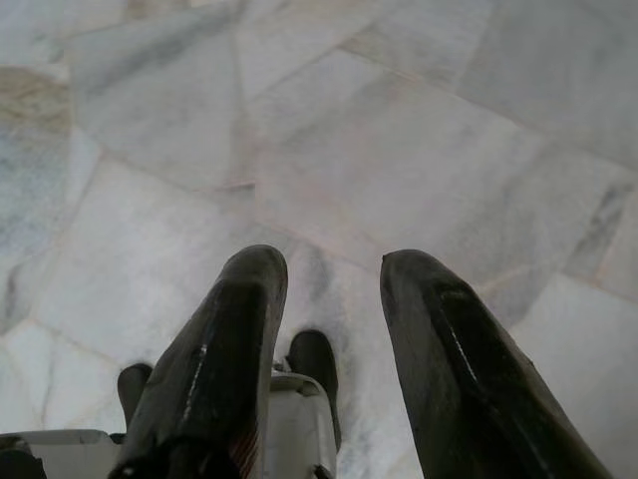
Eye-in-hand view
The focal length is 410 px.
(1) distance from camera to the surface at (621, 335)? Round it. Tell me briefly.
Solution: Maybe 25 inches.
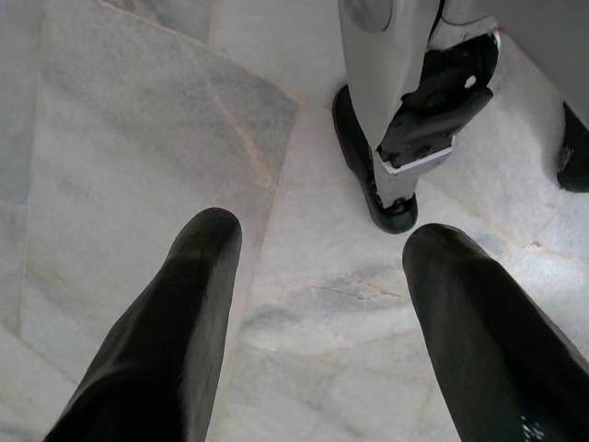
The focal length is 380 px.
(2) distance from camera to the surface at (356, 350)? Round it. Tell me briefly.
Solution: Maybe 23 inches.
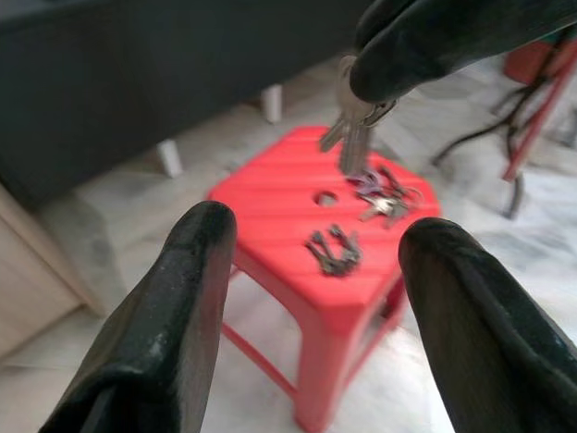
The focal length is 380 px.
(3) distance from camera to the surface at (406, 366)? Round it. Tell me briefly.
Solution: Maybe 33 inches.
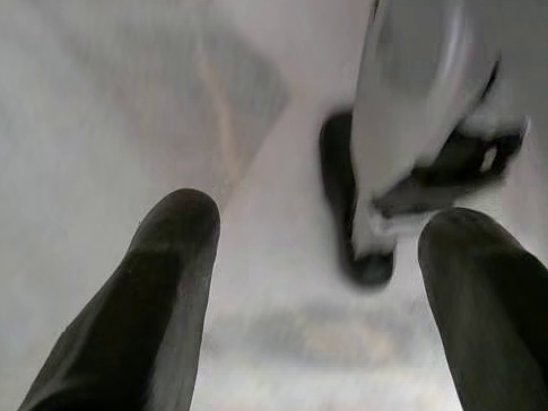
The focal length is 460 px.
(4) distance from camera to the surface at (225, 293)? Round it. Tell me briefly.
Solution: Maybe 21 inches.
